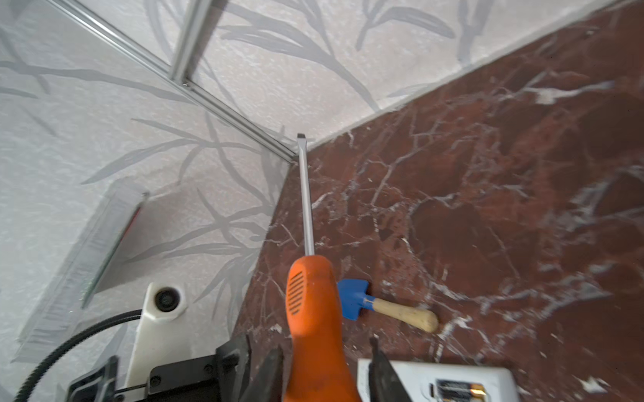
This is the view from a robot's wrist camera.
Prompt: The point at (x=507, y=126) — depth? (Unit: centimetres)
Response: 34.8 cm.

Prompt: distance from camera to the point at (x=237, y=322)? (Unit: centimetres)
Response: 70.0 cm.

Prompt: Along the viewing direction, how far away is the point at (x=223, y=301)? (Unit: centimetres)
Response: 76.1 cm.

Prompt: I want to know how far the point at (x=539, y=266) is from the camera. (Unit: centimetres)
Response: 25.8 cm.

Prompt: How far is the point at (x=82, y=323) from where the picture was taken? (Unit: centimetres)
Response: 57.9 cm.

Prompt: From the camera, how far is the point at (x=130, y=36)? (Unit: centimetres)
Response: 66.9 cm.

Prompt: Give the depth of the point at (x=267, y=214) relative to the camera. (Unit: centimetres)
Response: 87.4 cm.

